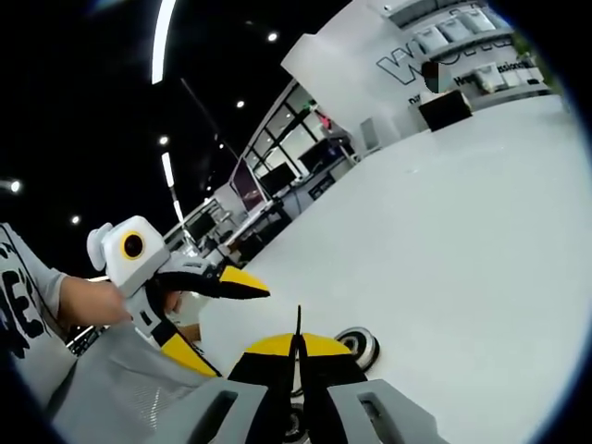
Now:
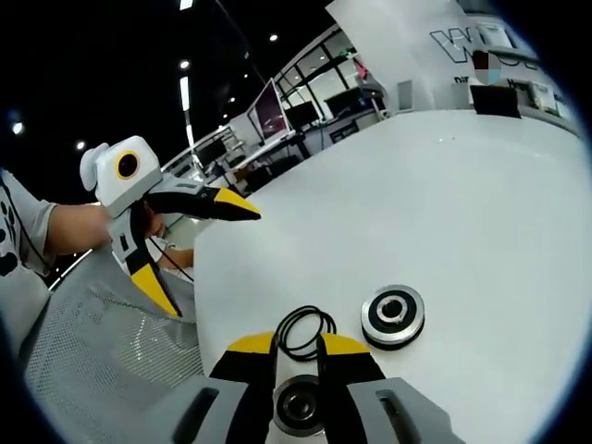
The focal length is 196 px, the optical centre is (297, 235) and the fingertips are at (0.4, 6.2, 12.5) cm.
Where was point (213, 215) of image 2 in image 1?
[223, 294]
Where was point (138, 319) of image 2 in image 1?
[155, 391]
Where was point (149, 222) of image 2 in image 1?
[164, 299]
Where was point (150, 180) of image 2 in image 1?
[157, 260]
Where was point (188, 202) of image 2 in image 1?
[196, 281]
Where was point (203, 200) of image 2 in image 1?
[210, 280]
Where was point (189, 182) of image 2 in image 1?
[194, 261]
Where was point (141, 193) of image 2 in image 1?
[152, 273]
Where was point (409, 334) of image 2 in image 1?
[363, 361]
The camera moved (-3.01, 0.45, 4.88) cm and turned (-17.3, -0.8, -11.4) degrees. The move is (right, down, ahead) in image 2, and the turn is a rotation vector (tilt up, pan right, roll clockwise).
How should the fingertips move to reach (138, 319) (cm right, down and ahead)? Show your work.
In image 1: (155, 391)
Lens distortion: too large to triangulate
Depth by eye ≈ 18.9 cm
Right of the camera ≈ -22.4 cm
Down from the camera ≈ 11.8 cm
From the fingertips = (right, down, depth) - fingertips = (-22.4, 11.8, 18.9) - (0.4, 6.2, 12.5) = (-22.8, 5.6, 6.4) cm
Between the fingers? no
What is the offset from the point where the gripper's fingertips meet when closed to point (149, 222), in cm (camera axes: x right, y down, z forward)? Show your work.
In image 1: (164, 299)
Lens distortion: too large to triangulate
Depth by eye ≈ 18.7 cm
Right of the camera ≈ -17.8 cm
Down from the camera ≈ -1.6 cm
From the fingertips = (right, down, depth) - fingertips = (-17.8, -1.6, 18.7) - (0.4, 6.2, 12.5) = (-18.2, -7.8, 6.2) cm
Between the fingers? no
